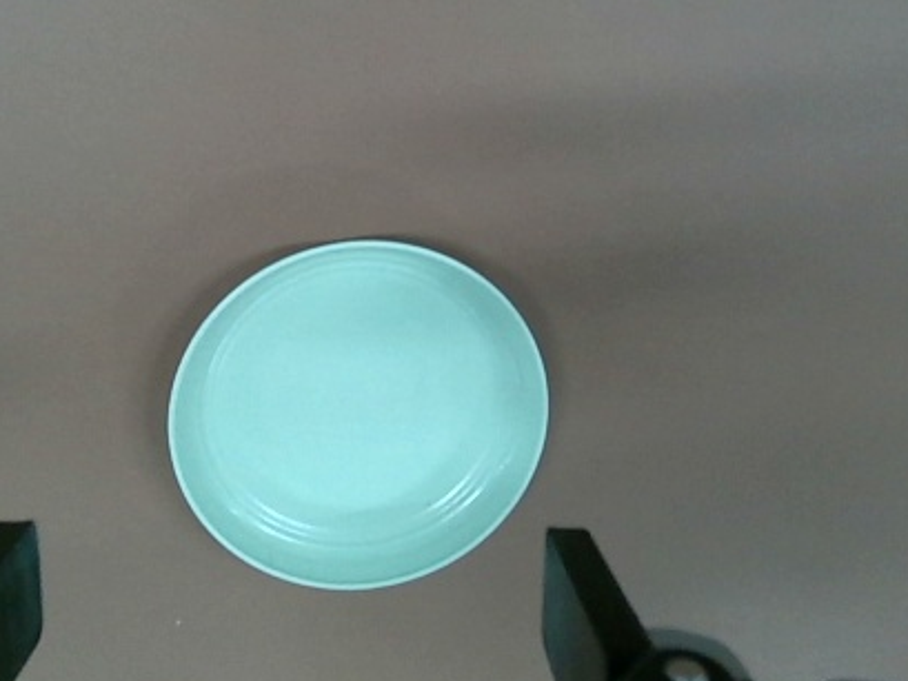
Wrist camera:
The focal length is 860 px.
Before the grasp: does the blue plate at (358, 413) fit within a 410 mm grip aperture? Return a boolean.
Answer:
True
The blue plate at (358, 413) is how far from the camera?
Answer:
Estimated at 0.47 m.
